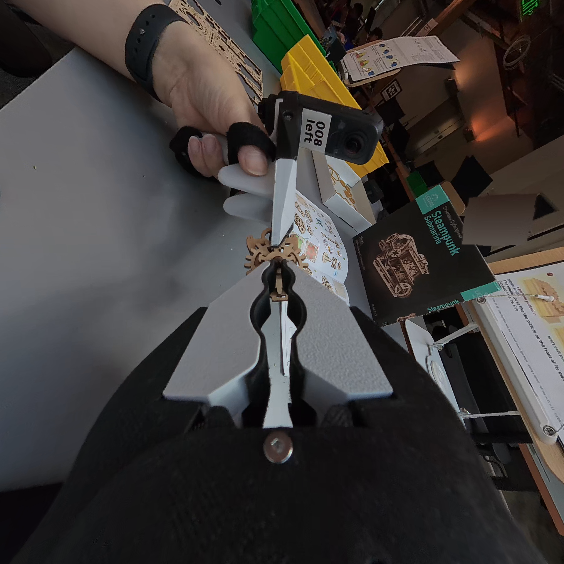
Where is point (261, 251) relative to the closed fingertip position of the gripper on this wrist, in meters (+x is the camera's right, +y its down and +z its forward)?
(-0.012, -0.008, 0.008)

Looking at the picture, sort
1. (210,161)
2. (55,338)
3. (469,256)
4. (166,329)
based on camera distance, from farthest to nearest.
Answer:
1. (469,256)
2. (210,161)
3. (166,329)
4. (55,338)

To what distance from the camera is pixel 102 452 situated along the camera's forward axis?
2.08 inches

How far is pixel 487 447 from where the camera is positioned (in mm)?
1087

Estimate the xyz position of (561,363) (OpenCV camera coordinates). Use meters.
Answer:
(0.403, 0.117, 0.341)

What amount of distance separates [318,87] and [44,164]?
483 mm

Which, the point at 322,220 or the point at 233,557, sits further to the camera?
the point at 322,220

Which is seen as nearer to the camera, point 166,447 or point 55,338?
point 166,447

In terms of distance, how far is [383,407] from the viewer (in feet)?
0.201

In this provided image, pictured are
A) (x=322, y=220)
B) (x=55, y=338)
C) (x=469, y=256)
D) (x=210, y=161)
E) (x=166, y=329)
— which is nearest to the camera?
(x=55, y=338)

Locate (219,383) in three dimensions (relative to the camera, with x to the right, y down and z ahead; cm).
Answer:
(-1.8, 2.9, 6.7)

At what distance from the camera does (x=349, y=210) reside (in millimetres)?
481

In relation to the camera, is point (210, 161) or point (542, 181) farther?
point (542, 181)

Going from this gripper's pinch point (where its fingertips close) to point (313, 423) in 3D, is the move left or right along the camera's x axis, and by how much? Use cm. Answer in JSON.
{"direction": "right", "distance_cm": 2.9}

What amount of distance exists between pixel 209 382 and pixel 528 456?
1.779 meters

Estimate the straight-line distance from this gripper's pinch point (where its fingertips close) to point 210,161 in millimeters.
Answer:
124

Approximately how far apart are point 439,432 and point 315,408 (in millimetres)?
33

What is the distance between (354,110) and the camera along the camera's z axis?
23.0 cm

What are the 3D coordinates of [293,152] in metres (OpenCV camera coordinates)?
(0.008, -0.094, 0.171)

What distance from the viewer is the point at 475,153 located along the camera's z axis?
4.831 m

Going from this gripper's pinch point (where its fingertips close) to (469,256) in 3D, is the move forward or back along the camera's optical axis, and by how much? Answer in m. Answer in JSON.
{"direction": "forward", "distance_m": 0.175}

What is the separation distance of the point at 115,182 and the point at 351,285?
0.346 metres

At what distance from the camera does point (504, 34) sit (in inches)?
158.66

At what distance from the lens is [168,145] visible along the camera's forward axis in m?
0.242

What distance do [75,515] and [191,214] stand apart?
21.8cm

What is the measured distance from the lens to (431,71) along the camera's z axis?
176.03 inches
